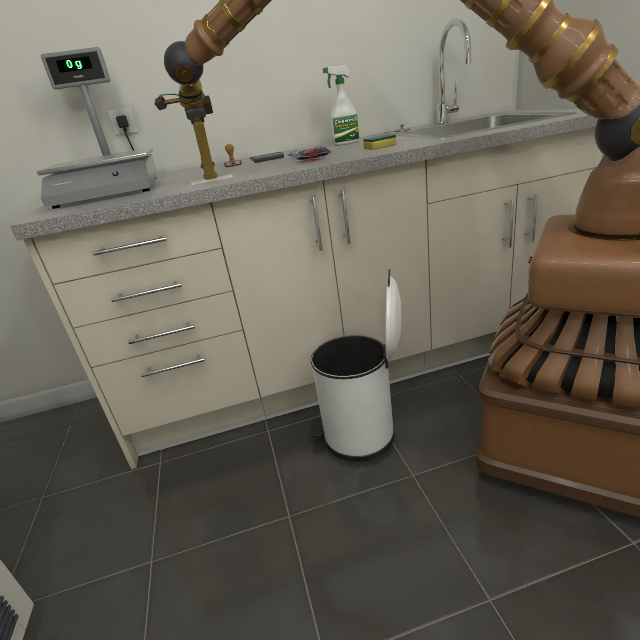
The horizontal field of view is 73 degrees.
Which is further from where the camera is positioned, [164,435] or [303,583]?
[164,435]

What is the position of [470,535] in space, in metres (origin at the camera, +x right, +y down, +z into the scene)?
(0.403, 0.577, 1.164)

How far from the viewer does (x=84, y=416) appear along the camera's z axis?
190.8 centimetres

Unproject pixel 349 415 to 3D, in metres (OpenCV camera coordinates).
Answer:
(0.092, 0.299, 1.361)

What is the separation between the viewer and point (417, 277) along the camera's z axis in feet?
5.09

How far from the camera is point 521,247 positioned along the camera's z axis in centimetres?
161.6

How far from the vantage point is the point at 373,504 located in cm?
129.3

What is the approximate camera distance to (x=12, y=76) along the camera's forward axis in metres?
1.48

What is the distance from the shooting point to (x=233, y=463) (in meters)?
1.53

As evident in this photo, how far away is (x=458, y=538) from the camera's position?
45.71 inches

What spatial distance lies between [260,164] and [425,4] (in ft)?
3.18

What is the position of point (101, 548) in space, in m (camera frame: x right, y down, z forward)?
(-0.650, 0.680, 1.294)

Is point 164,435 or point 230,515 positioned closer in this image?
point 230,515

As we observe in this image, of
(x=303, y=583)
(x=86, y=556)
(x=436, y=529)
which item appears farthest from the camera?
(x=86, y=556)

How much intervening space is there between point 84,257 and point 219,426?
78.4cm

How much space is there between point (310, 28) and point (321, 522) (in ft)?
5.72

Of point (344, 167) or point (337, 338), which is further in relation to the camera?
point (337, 338)

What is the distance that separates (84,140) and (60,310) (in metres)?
0.73

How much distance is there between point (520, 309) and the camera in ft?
4.16

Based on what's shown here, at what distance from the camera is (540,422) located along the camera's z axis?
3.681ft

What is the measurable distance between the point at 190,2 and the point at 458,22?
3.151ft

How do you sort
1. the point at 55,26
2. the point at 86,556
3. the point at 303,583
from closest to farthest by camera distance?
the point at 303,583 → the point at 86,556 → the point at 55,26

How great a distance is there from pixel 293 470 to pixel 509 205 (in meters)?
1.16
